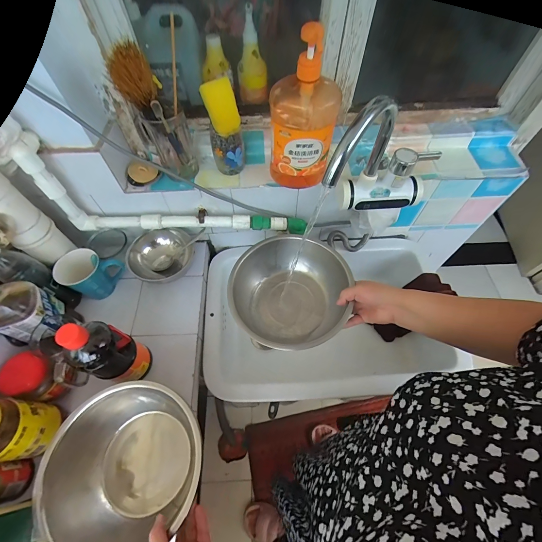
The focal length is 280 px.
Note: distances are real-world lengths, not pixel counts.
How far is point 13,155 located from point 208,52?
42.3 centimetres

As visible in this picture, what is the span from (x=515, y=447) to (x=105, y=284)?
0.726 meters

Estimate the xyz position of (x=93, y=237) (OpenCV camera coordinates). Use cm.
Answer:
(-42.9, -8.2, 66.8)

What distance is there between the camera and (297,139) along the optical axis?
50.0cm

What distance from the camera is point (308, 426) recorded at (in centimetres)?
117.7

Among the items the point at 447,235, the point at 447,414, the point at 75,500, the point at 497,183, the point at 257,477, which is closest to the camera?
the point at 447,414

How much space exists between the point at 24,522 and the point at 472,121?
44.78 inches

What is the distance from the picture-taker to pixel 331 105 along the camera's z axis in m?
0.466

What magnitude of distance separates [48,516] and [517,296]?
6.591 feet

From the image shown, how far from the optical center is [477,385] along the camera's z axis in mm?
255

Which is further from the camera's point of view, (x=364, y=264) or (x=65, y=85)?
(x=364, y=264)

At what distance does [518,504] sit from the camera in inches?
6.34

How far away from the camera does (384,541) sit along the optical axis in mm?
197

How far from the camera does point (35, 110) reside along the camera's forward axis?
0.447 m

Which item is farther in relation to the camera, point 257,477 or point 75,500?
point 257,477

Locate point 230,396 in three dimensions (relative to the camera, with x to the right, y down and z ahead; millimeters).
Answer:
(-87, 269, 594)

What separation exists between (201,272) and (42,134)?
405 mm

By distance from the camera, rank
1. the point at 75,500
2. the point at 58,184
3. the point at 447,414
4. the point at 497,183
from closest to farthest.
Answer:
1. the point at 447,414
2. the point at 75,500
3. the point at 58,184
4. the point at 497,183

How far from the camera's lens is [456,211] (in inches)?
28.32

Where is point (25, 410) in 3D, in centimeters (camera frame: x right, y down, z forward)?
(-39.3, 22.4, 44.4)

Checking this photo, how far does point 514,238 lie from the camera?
1.412 m

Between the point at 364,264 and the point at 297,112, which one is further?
the point at 364,264

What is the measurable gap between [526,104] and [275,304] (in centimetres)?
70.2
